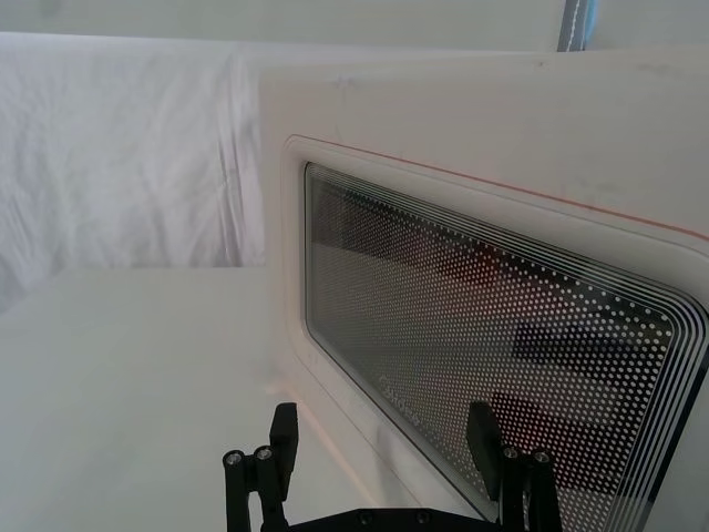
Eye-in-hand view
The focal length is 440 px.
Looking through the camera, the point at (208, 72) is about 23.2 in away.
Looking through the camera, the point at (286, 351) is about 14.2 in away.
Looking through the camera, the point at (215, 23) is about 31.2 in away.
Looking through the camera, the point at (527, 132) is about 5.5 in away.
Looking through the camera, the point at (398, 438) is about 9.3 in away.
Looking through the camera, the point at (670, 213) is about 4.3 in away.
